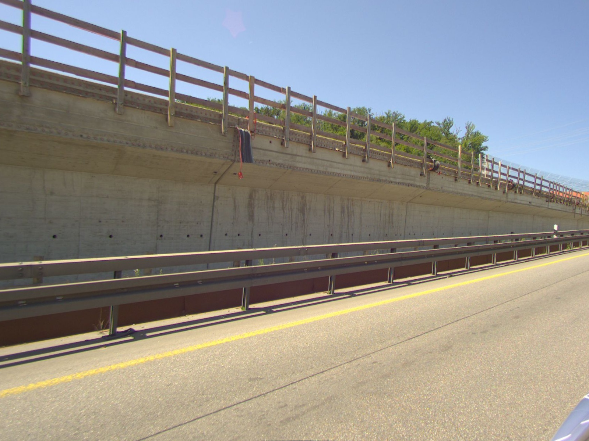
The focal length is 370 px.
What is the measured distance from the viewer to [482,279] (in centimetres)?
878

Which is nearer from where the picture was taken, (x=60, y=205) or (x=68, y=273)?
(x=68, y=273)

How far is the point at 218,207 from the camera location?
10.7 meters

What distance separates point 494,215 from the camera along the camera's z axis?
24.1m

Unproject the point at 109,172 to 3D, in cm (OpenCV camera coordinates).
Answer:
(-440, -109, 877)

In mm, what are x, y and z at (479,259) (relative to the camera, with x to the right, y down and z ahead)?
(6596, 1342, 12904)

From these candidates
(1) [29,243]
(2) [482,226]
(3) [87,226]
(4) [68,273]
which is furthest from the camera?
(2) [482,226]

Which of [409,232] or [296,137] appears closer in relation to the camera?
[296,137]

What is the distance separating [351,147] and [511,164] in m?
15.1

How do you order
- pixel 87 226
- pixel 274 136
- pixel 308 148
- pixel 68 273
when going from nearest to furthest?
pixel 68 273 < pixel 87 226 < pixel 274 136 < pixel 308 148

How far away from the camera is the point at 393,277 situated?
31.7ft

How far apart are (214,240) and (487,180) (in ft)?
55.2

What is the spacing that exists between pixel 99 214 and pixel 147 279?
83.3 inches

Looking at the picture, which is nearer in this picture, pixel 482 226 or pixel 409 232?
pixel 409 232

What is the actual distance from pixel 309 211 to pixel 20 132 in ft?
27.6

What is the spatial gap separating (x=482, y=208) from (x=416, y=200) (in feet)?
26.2

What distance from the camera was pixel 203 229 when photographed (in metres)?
10.4

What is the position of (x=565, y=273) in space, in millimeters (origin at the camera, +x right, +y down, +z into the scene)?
(7365, 1386, 9779)

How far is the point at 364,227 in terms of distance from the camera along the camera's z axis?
15.1 m

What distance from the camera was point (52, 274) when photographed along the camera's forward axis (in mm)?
4254

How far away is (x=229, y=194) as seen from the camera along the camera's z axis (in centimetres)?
1095

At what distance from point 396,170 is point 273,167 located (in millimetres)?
6204

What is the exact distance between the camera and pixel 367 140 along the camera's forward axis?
13.1 m
